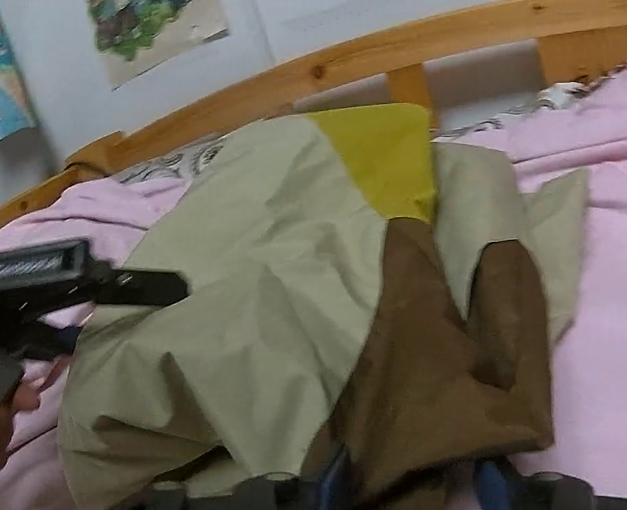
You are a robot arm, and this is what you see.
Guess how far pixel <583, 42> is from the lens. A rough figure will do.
about 0.51 m
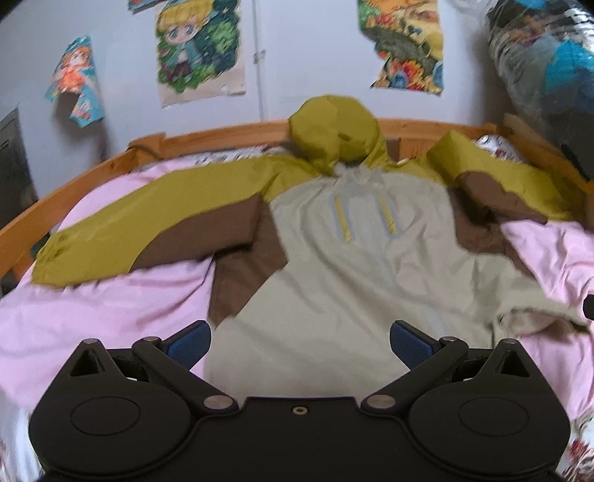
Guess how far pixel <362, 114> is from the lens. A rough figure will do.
about 0.65 m
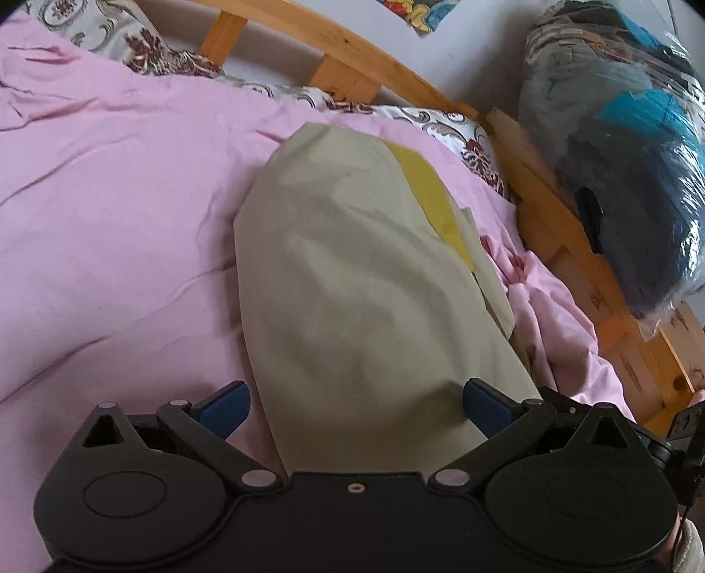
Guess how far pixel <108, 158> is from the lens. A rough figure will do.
about 0.18 m
